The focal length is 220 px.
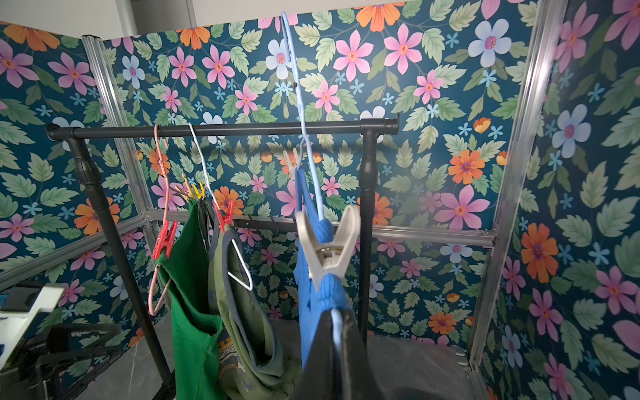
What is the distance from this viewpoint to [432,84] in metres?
0.526

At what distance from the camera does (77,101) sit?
645mm

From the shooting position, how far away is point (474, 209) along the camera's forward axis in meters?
0.600

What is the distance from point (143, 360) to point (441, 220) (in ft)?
3.453

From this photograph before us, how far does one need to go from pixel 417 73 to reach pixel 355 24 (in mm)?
178

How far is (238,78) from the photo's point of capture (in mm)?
628

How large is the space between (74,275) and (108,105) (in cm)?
50.0

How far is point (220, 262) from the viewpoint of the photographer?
35.5 centimetres

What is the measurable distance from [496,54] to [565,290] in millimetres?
460

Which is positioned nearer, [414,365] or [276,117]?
[276,117]

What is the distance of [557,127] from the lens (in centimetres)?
43.7

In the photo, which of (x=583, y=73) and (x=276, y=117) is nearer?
(x=583, y=73)

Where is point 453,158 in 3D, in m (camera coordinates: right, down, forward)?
(0.312, -0.087, 0.570)

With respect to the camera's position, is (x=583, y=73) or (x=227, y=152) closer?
(x=583, y=73)

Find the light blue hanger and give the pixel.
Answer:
(318, 193)

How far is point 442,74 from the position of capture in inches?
20.27

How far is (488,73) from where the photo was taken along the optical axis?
19.47 inches

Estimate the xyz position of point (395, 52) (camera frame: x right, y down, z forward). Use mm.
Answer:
(150, -309, 522)
